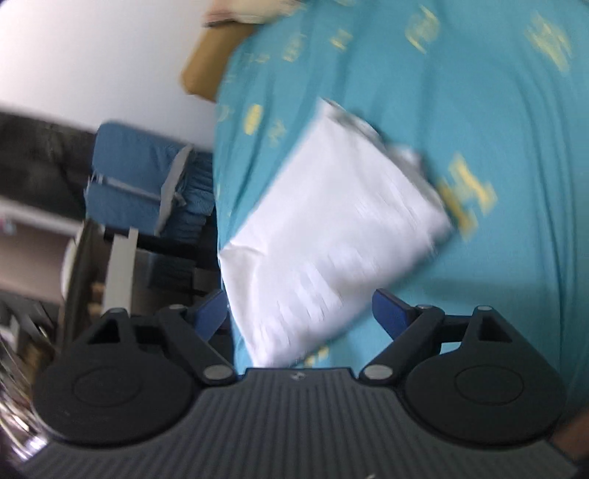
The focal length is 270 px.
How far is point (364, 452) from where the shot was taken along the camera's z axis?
0.110 feet

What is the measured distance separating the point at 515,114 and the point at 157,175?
1.58 m

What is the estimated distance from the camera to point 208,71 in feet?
3.15

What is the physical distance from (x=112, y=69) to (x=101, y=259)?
2.972 ft

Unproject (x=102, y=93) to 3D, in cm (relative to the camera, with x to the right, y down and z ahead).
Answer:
(-99.3, -68.1, 97.9)

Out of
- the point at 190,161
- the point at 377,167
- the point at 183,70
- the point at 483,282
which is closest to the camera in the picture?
the point at 483,282

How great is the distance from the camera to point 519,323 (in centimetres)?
12.6

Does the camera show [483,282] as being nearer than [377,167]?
Yes

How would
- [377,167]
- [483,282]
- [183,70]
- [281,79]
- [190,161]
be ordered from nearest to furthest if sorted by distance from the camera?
[483,282] → [377,167] → [281,79] → [183,70] → [190,161]

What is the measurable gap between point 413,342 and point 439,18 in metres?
0.36

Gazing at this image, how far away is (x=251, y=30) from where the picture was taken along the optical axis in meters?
0.85

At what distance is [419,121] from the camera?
23.1cm

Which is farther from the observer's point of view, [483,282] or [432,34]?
[432,34]

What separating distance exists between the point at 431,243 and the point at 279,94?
17.06 inches

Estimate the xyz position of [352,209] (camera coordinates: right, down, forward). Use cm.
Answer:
(4.5, -1.7, 23.0)

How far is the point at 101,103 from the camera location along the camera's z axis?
1019 mm

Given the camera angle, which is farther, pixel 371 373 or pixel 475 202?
pixel 475 202

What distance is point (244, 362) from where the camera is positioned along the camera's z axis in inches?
15.06

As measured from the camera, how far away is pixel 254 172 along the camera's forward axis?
48.9 centimetres

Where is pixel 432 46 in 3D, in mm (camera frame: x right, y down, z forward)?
(152, -208, 235)

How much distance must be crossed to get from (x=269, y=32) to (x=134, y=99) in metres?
0.83

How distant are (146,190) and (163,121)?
0.44m

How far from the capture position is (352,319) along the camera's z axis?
236mm
